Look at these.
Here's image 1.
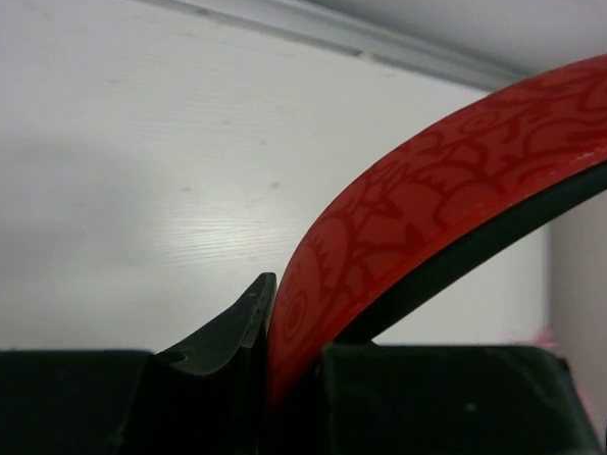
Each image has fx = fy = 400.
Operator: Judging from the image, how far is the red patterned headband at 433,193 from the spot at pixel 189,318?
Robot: Around 35.5cm.
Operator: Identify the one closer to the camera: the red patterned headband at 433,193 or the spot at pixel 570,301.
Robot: The red patterned headband at 433,193.
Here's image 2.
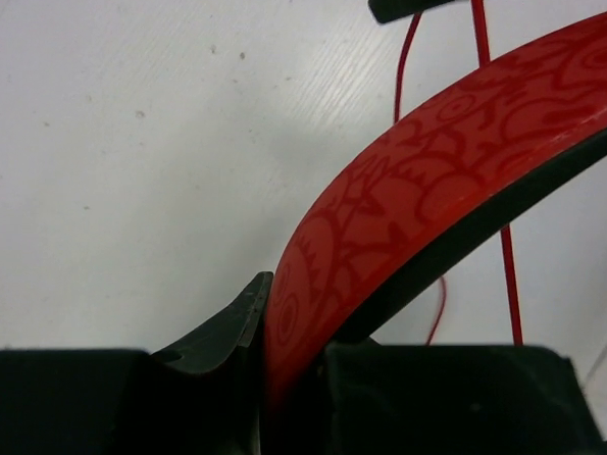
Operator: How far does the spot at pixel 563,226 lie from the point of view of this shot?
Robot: Around 43.1cm.
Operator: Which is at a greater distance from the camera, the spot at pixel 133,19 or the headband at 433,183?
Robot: The spot at pixel 133,19.
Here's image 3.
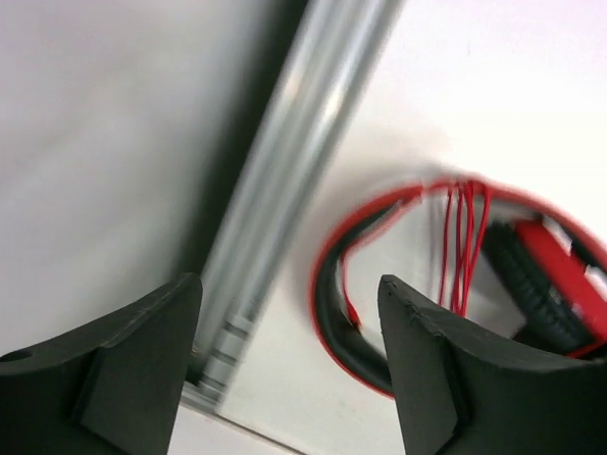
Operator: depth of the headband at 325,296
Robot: Around 28.1cm.
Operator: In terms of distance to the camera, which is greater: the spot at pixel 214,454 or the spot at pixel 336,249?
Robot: The spot at pixel 214,454.
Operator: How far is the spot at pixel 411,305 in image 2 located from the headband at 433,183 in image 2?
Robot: Around 36.6cm.
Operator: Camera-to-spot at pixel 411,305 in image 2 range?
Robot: Around 41.0cm.
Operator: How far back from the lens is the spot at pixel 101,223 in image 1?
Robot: Around 33.9cm.
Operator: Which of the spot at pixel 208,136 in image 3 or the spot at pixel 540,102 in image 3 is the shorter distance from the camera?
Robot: The spot at pixel 540,102 in image 3.
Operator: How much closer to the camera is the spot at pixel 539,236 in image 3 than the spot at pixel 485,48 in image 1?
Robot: 41.7cm.
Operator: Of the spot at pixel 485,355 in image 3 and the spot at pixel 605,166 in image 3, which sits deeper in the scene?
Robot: The spot at pixel 605,166 in image 3.
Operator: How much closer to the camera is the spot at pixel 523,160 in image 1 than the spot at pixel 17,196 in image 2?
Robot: 29.2cm.
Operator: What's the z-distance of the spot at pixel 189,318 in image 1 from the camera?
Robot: Around 38.5cm.
